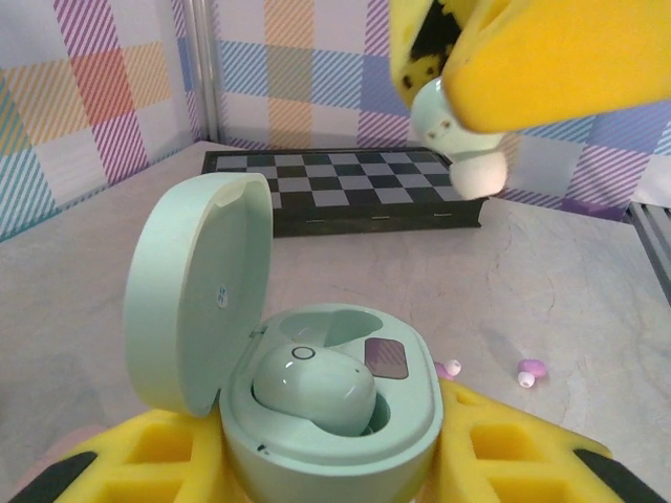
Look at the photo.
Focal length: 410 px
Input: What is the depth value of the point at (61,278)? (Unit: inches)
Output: 16.5
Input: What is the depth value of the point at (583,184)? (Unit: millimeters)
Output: 632
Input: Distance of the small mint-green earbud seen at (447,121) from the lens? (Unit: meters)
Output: 0.080
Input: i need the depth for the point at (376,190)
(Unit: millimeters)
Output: 520
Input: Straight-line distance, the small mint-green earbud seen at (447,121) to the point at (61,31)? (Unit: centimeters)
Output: 60.5
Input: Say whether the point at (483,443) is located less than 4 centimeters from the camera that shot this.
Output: nope
